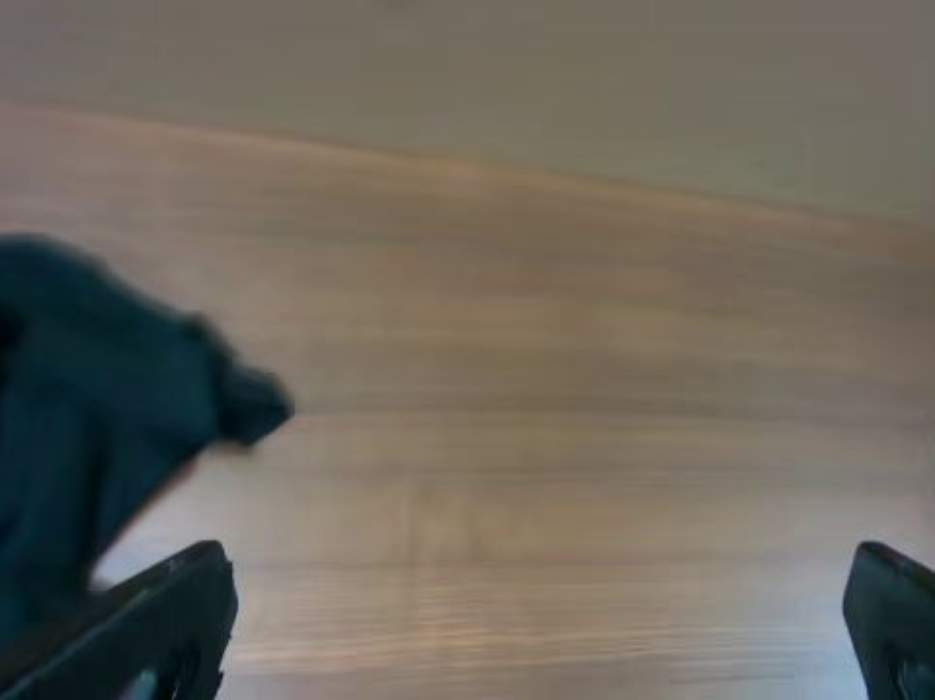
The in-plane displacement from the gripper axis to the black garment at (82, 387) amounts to 0.240 m left and 0.088 m down.
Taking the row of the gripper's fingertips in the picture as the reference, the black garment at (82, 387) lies above it.
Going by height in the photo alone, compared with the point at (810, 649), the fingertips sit higher.
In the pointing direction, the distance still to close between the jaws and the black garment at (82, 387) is 0.213 m.
